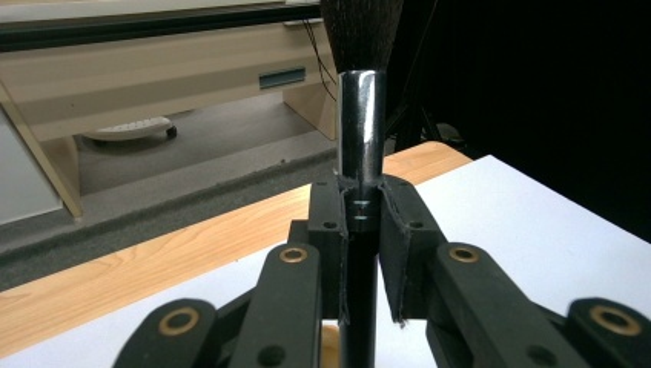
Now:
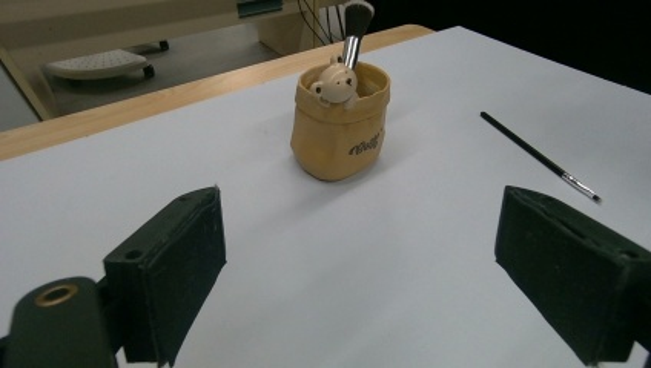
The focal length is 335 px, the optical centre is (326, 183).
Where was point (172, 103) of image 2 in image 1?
[128, 277]
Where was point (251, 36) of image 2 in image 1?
[275, 98]
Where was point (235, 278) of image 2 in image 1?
out of view
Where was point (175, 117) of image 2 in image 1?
[113, 325]
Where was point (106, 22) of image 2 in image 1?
[128, 96]
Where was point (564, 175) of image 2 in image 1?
out of view
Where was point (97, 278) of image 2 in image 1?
out of view
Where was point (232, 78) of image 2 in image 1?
[211, 232]
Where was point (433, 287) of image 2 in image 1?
out of view
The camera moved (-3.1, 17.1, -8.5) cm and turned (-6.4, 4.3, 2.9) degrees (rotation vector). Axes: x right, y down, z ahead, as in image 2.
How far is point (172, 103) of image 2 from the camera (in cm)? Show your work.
Same point in image 1: (128, 277)
Lens distortion: small
Without the rotation = (128, 277) rotated by (6.4, -4.3, -2.9) degrees = (103, 252)
Parallax in y = 252 - 103 = 149 px
Pixels from centre = 252 - 183 = 69 px
Depth = (focal length * move down - pixels from centre * move ahead) / parallax = (335 * 17.1 - 69 * (-8.5)) / 149 = (5728.5 - (-586.5)) / 149 = 6315 / 149 = 42.4 cm
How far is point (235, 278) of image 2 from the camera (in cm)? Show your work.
Same point in image 1: out of view, so can't triangulate
Depth ≈ 22.5 cm
